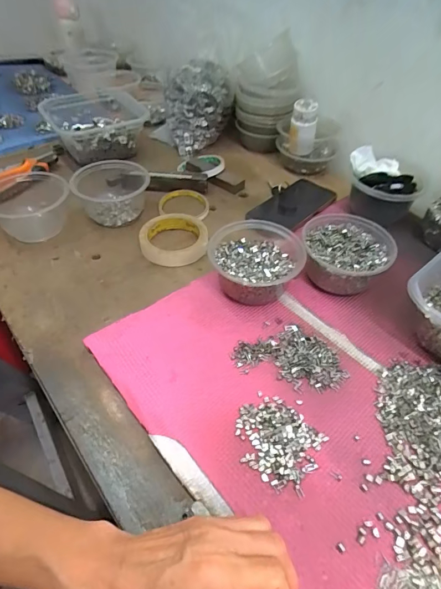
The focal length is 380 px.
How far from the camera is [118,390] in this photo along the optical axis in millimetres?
398

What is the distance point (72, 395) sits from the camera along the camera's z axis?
15.70 inches

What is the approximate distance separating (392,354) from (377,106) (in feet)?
1.457

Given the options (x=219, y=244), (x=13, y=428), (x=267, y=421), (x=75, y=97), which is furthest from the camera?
(x=13, y=428)

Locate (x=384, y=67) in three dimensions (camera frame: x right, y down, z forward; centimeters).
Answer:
(25.5, -35.3, 59.4)

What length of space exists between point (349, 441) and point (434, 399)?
10.2 cm

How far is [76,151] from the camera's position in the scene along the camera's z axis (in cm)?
69.2

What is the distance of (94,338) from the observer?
17.04 inches

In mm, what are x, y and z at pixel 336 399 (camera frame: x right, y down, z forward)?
(119, 108, 393)

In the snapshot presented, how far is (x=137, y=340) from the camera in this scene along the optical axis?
436 mm

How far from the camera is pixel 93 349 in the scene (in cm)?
42.5

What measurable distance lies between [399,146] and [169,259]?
0.468m

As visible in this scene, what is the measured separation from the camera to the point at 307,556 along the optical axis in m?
0.300

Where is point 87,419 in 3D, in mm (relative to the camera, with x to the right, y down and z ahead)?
(-133, 125, 383)

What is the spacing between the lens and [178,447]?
352 mm

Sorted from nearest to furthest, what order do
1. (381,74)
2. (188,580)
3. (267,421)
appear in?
(188,580) < (267,421) < (381,74)

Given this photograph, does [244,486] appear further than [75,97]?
No

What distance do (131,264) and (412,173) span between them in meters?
0.453

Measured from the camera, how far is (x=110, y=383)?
409mm

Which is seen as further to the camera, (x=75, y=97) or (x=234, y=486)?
(x=75, y=97)

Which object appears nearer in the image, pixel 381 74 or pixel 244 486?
pixel 244 486

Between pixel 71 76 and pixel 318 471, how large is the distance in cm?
113.2

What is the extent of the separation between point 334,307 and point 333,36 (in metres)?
0.473
